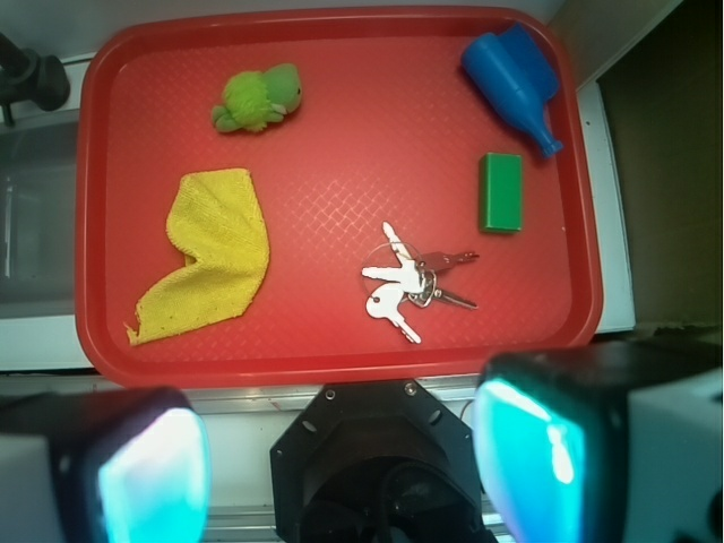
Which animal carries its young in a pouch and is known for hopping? A kangaroo carries its young in a pouch and hops.
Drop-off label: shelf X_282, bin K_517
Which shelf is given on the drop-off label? The shelf given is X_282.
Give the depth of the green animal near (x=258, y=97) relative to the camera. 0.278 meters
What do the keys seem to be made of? Most of them seem to be made of metal.
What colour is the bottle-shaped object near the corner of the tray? Blue
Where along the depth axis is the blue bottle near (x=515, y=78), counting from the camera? 0.287 meters
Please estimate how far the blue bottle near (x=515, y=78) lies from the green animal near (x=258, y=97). 0.203 meters
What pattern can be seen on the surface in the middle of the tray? A fine crisscross texture
